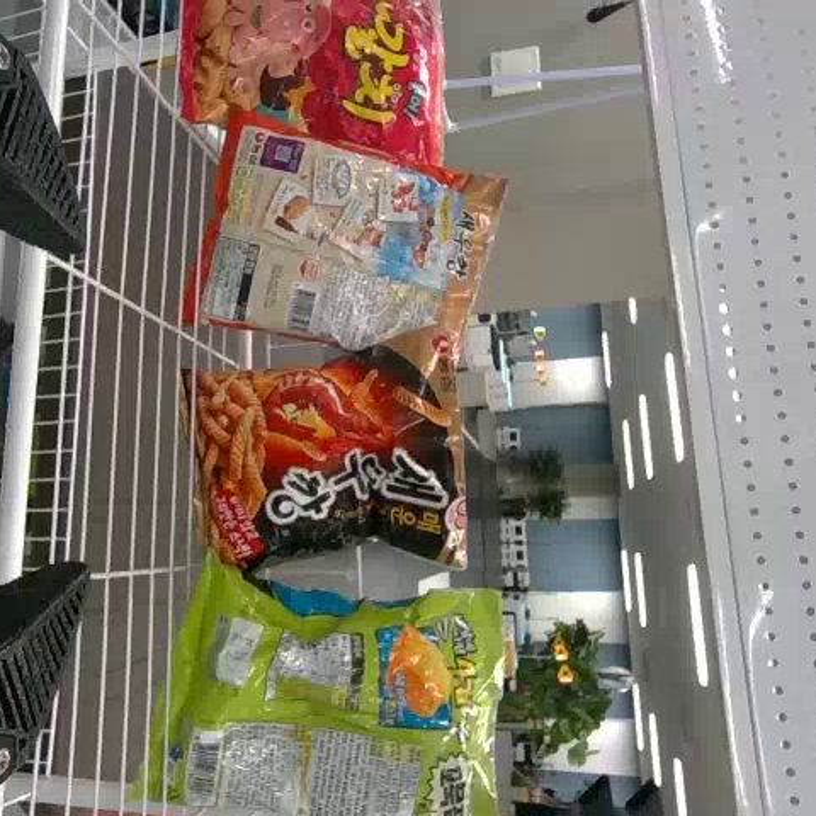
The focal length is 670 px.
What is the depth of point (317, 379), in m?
0.48
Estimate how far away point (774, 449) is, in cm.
44.7
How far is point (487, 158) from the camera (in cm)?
159.1
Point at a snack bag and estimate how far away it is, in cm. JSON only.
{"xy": [322, 704], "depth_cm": 44.3}
